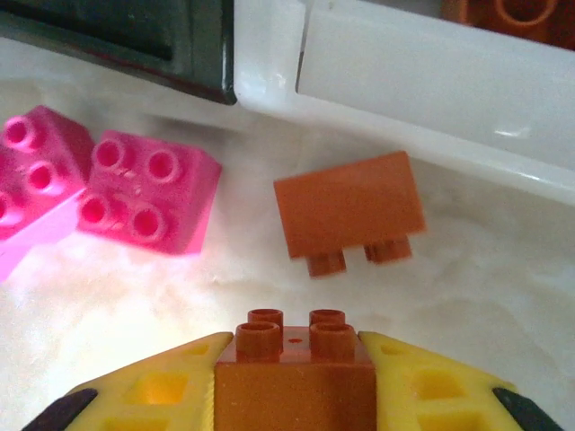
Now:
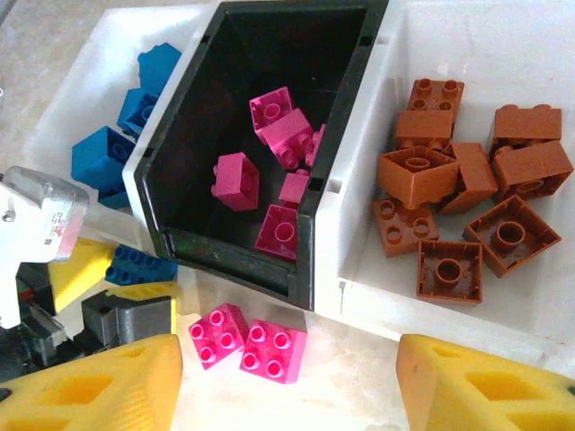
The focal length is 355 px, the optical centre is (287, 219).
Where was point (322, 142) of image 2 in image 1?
out of view
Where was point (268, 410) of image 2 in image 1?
[147, 305]
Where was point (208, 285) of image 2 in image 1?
[24, 86]
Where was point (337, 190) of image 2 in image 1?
out of view
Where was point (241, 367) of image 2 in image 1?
[77, 227]
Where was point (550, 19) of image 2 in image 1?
out of view
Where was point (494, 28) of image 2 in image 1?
out of view
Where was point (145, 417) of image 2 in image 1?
on the gripper
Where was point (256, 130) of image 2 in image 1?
out of view
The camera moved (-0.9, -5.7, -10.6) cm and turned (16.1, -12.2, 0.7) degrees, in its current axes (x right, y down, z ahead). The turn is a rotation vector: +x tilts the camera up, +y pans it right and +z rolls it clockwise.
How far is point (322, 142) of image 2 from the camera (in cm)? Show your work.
Match in image 1: out of view, so can't triangulate
Estimated depth ≈ 17.9 cm
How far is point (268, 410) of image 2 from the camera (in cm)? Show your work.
Match in image 1: (147, 305)
Lens distortion: small
Without the rotation = (147, 305) rotated by (-16.1, 12.2, -0.7) degrees = (220, 414)
Parallax in x = 220 - 268 = -48 px
Pixels from centre = 220 - 287 = -67 px
Depth = (focal length * move right - pixels from centre * move ahead) / parallax = (355 * (-0.9) - (-67) * (-10.6)) / (-48) = (-319.5 - 710.2) / (-48) = -1029.7 / (-48) = 21.5 cm
